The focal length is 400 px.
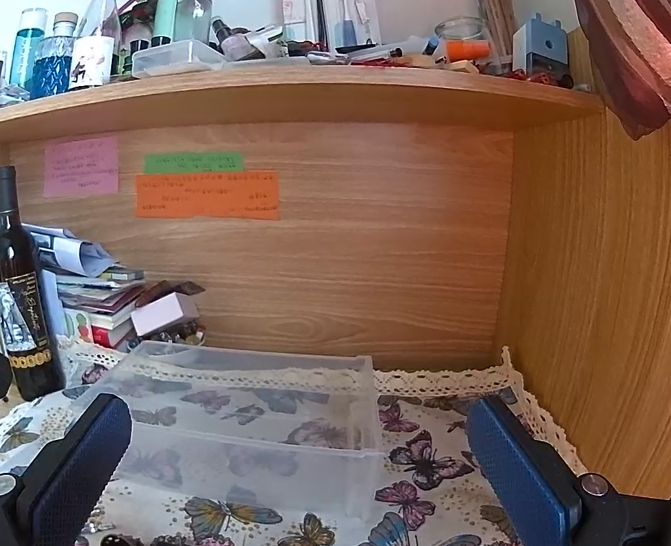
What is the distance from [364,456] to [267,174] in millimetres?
371

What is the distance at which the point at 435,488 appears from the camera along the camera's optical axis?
31.3cm

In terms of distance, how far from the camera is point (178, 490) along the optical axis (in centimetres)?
27.8

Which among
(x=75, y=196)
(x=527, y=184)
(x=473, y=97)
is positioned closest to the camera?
(x=473, y=97)

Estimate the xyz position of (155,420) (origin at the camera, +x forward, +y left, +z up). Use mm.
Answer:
(378, 192, -158)

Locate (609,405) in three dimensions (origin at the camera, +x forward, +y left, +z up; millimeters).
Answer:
(264, -234, -107)

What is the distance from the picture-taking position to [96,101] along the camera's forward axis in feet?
0.90

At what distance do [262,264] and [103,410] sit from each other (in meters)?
0.45

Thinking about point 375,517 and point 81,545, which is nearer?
point 81,545

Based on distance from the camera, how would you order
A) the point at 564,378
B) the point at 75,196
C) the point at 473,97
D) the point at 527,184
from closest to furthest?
1. the point at 473,97
2. the point at 564,378
3. the point at 527,184
4. the point at 75,196

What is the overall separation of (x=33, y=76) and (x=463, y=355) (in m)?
0.66

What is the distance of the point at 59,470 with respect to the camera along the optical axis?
6.1 cm

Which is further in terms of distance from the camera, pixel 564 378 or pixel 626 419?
pixel 564 378

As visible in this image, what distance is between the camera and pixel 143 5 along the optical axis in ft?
1.24

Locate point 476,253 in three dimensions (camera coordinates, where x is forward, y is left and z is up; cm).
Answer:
(52.3, -19.4, 2.8)

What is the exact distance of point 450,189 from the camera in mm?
504

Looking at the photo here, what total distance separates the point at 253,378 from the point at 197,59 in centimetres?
36.6

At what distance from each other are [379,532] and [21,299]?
0.44 meters

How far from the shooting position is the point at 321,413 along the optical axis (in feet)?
1.40

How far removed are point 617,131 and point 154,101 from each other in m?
0.41

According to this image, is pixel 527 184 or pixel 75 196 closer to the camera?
pixel 527 184

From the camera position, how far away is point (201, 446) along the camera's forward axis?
261mm

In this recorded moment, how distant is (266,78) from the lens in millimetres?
277
